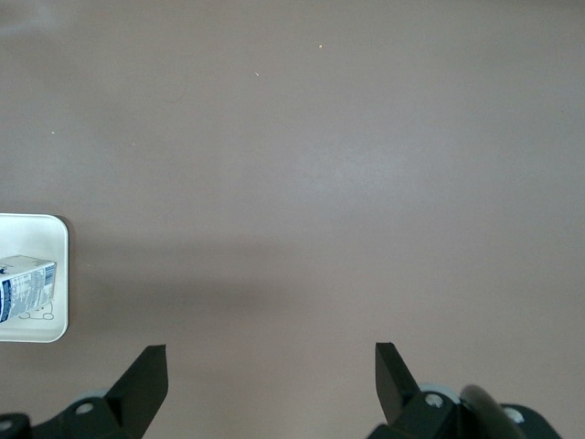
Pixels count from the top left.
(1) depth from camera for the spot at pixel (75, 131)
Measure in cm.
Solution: That's 59.8 cm.
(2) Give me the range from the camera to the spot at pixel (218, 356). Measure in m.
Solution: 0.615 m from the camera.
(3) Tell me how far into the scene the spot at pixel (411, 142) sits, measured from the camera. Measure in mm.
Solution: It's roughly 593 mm from the lens.
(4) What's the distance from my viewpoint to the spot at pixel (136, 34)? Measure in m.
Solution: The depth is 0.588 m.
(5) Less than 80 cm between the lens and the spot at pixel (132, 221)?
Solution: yes
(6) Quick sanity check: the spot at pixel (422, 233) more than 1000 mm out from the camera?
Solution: no
